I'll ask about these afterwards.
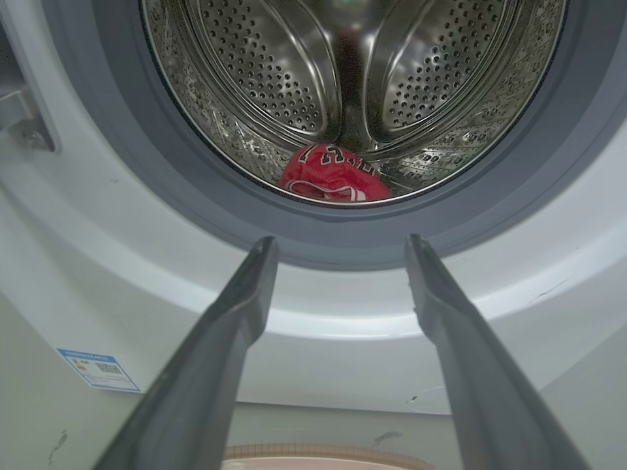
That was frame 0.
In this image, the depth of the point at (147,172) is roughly 24.1cm.
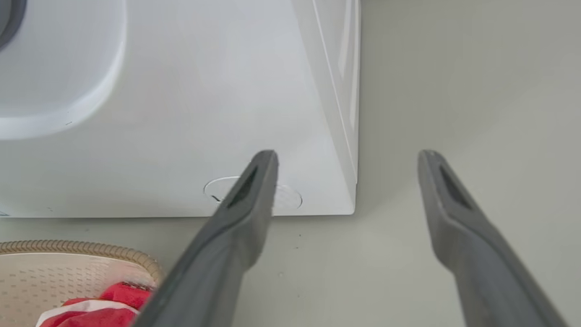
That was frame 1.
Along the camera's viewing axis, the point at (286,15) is 21.0cm out.
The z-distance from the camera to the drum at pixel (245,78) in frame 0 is 57.8cm.
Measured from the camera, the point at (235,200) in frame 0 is 28.6cm away.
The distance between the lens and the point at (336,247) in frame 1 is 47.1cm.
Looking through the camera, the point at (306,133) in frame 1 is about 31.2cm away.
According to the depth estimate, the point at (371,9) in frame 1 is 72.0cm from the camera.
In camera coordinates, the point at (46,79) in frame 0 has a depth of 20.3cm.
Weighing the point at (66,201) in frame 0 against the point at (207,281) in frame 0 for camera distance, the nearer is the point at (66,201) in frame 0.
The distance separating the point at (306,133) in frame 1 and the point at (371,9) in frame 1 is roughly 53.0cm.
